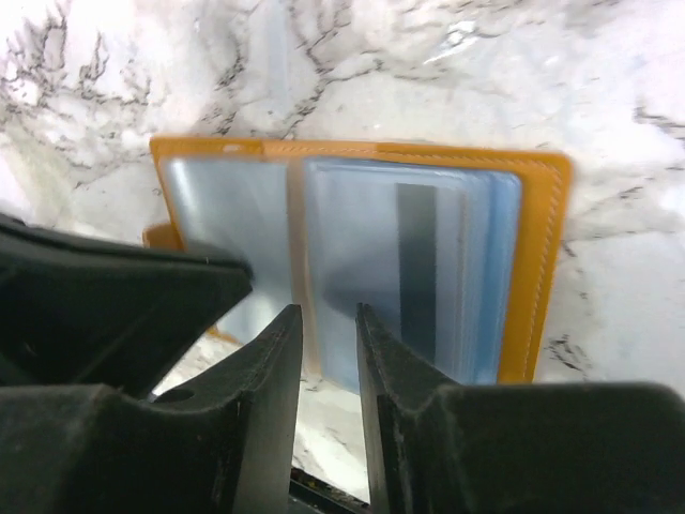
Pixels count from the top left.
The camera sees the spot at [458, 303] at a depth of 0.14 metres.
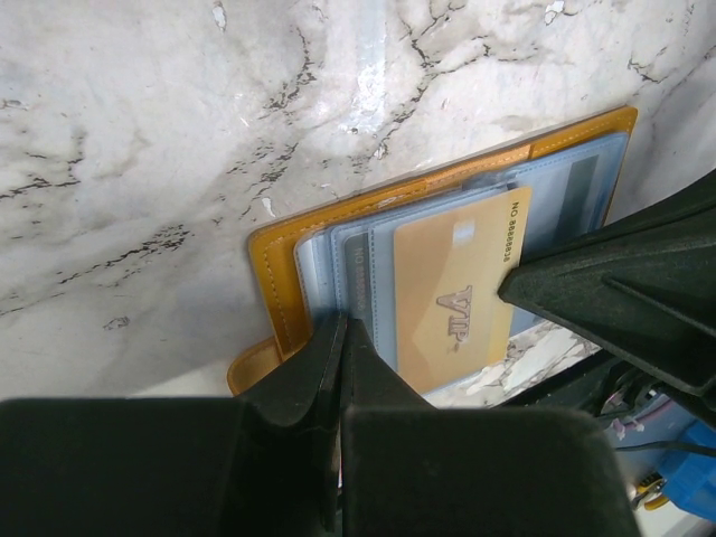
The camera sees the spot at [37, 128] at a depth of 0.09 metres.
